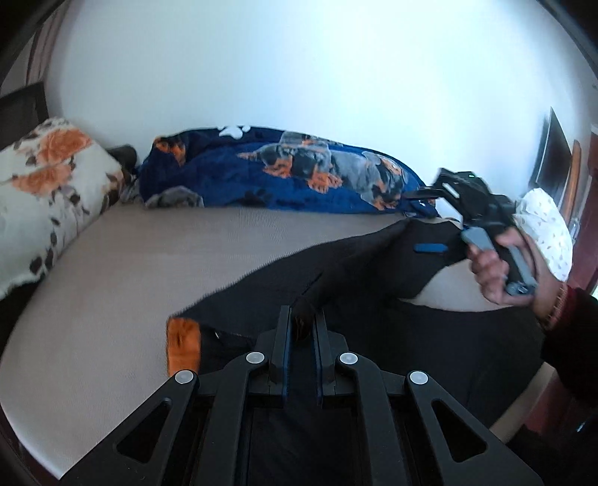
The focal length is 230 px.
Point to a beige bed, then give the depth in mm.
(150, 269), 282 millimetres
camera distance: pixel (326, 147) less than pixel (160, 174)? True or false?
false
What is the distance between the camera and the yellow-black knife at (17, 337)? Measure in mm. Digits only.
not in this picture
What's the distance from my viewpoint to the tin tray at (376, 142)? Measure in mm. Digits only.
not in view
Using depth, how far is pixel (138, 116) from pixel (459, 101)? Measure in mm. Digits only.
1080
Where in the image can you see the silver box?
silver box not found
